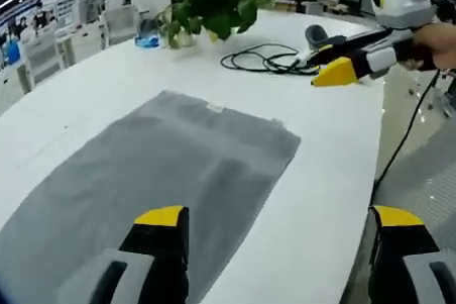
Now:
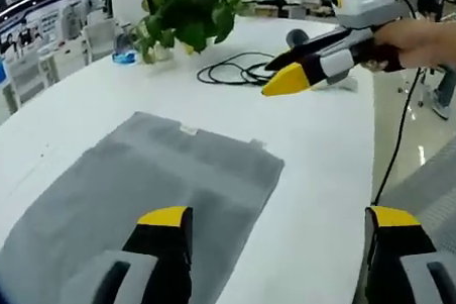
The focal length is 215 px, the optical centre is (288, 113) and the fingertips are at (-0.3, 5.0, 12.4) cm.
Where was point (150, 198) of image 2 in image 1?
[176, 167]
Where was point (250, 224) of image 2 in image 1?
[268, 190]
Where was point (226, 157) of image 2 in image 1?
[249, 132]
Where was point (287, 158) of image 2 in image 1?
[303, 135]
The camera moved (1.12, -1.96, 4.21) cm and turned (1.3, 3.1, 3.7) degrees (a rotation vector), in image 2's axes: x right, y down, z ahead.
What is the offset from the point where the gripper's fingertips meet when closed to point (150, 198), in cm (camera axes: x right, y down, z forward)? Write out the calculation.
Same point in image 1: (176, 167)
Lens distortion: too large to triangulate
Depth by eye ≈ 22.2 cm
Right of the camera ≈ -18.0 cm
Down from the camera ≈ 11.2 cm
From the fingertips = (right, down, depth) - fingertips = (-18.0, 11.2, 22.2) - (-0.3, 5.0, 12.4) = (-17.7, 6.2, 9.8) cm
Would the fingertips close on that exact spot? no
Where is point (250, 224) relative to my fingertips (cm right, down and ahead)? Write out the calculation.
Same point in image 1: (268, 190)
Lens distortion: too large to triangulate
Depth by eye ≈ 21.7 cm
Right of the camera ≈ -4.3 cm
Down from the camera ≈ 12.6 cm
From the fingertips = (right, down, depth) - fingertips = (-4.3, 12.6, 21.7) - (-0.3, 5.0, 12.4) = (-4.0, 7.6, 9.3) cm
Would the fingertips close on that exact spot? no
